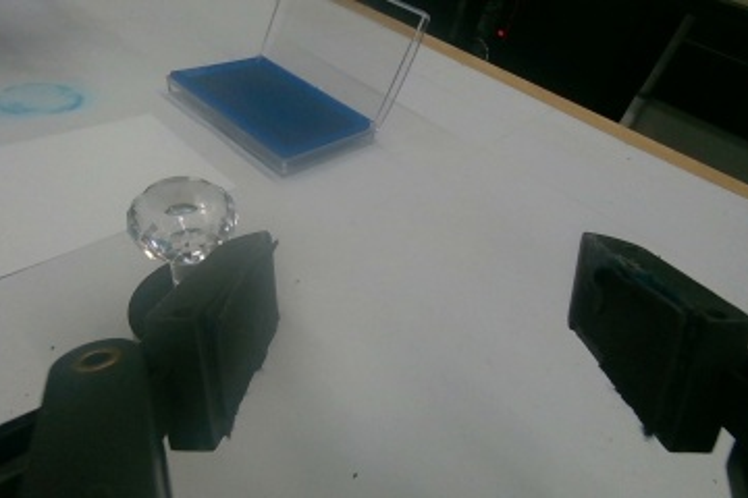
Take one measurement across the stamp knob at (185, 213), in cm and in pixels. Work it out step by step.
True size ≈ 3.2 cm
Edge pixels: (143, 250), (218, 187)
Size in pixels = sqrt((218 - 143)^2 + (250 - 187)^2) = 98 px
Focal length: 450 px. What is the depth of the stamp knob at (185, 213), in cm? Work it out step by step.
Distance = focal length * true size / size in pixels = 450 * 3.2 / 98 = 14.7 cm
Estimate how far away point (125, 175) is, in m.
0.263
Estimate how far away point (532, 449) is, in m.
0.186
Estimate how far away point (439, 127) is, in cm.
38.8
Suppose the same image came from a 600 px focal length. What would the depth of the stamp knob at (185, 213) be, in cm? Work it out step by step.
Distance = focal length * true size / size in pixels = 600 * 3.2 / 98 = 19.6 cm
